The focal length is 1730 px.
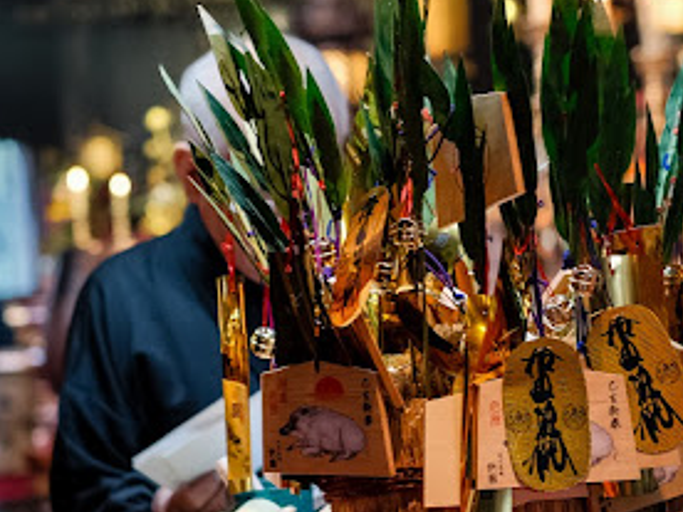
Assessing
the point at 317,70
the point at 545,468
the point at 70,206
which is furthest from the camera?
the point at 70,206

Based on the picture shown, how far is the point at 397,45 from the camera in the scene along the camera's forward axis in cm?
159

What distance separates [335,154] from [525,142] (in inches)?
7.5

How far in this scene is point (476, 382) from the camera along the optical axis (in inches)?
61.8

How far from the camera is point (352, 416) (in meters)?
1.58

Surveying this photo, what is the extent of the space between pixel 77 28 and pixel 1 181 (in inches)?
14.5

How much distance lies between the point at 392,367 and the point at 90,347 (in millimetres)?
1538

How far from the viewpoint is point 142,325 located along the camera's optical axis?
3046 millimetres

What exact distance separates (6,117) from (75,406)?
0.91 metres

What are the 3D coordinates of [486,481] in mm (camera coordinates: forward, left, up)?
(1509, -127, -197)

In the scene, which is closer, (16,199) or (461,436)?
(461,436)

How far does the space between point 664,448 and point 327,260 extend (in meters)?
0.37

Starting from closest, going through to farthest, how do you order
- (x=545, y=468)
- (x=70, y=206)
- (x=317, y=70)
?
1. (x=545, y=468)
2. (x=317, y=70)
3. (x=70, y=206)

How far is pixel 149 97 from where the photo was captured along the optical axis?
12.2ft

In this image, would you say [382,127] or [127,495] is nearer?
[382,127]

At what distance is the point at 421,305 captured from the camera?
1599mm

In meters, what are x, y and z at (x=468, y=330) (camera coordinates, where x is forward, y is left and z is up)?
(1.61, -0.12, -0.07)

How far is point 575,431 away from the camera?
4.97 ft

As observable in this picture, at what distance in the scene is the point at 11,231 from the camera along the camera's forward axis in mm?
3759

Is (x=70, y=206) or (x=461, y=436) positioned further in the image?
(x=70, y=206)

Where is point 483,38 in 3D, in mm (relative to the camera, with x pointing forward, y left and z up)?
(3998, -331, 507)

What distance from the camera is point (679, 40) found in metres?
3.98

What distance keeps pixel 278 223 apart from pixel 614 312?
1.20ft
